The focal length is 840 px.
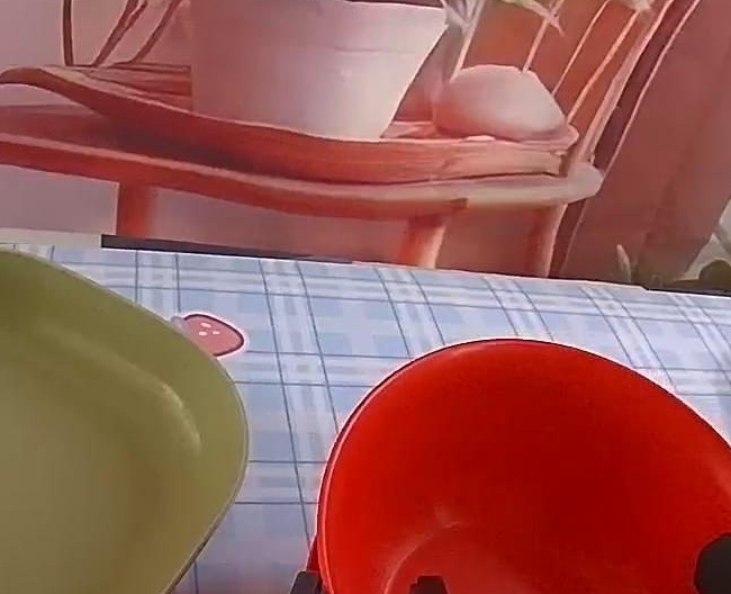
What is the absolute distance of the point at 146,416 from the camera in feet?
0.813

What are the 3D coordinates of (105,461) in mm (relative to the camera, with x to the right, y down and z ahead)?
(-78, 48, 240)

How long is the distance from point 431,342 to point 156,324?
119 millimetres

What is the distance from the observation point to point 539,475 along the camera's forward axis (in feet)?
0.667

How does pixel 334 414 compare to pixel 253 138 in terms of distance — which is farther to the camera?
pixel 253 138

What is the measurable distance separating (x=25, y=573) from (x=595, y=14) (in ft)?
1.360

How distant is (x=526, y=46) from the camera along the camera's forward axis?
469 millimetres

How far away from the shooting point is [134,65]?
428 millimetres

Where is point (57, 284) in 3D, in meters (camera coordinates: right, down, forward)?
(-0.099, -0.006, 0.260)

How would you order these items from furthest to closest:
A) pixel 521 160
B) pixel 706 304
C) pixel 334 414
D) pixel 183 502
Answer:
pixel 521 160 > pixel 706 304 > pixel 334 414 > pixel 183 502

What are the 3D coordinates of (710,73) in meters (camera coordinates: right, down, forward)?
(0.223, -0.150, 0.504)

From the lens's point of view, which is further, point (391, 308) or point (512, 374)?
point (391, 308)

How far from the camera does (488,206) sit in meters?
0.541

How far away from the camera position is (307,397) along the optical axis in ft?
0.957

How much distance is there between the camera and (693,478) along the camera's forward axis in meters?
0.195

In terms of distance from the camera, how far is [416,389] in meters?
0.185

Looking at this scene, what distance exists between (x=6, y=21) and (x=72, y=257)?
16.3 centimetres

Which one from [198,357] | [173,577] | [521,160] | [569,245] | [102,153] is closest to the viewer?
[173,577]

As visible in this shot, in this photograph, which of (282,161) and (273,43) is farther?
(282,161)

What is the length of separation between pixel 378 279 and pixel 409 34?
16.2cm

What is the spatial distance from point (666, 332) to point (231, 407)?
22.8cm

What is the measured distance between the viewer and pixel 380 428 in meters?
0.179

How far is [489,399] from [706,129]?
1.387 ft
